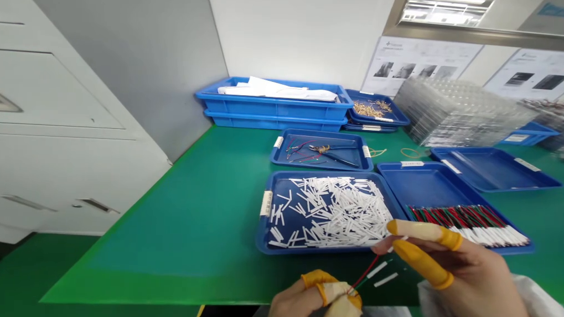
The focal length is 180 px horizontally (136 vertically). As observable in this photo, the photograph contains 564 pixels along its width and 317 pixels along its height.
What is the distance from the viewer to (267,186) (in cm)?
31.4

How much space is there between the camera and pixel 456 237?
12.7 centimetres

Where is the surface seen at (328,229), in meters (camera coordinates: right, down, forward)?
(0.071, 0.138, 0.264)

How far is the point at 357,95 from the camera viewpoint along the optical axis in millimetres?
528

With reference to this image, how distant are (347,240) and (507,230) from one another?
241 mm

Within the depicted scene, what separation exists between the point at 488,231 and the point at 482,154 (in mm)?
346

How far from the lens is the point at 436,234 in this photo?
0.133 meters

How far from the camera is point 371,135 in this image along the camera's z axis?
1.619 ft

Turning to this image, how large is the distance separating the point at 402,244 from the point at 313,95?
513 mm

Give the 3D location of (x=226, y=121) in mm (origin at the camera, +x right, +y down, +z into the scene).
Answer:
(-144, -131, 482)

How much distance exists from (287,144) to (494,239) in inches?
16.29

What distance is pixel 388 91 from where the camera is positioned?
0.539m

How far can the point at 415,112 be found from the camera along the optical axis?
0.446m

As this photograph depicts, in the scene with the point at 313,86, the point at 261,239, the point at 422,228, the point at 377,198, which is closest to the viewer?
the point at 422,228

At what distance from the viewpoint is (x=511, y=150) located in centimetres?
41.6

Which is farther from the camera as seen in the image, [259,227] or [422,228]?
[259,227]

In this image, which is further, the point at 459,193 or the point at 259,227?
the point at 459,193

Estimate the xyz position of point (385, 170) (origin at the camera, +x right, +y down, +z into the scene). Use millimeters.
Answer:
(218, 34, 345)

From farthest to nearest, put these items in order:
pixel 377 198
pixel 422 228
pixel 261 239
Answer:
1. pixel 377 198
2. pixel 261 239
3. pixel 422 228

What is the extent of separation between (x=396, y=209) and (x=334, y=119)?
0.965ft

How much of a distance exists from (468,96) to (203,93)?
66.5 centimetres

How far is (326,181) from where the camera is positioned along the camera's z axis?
33.5 cm
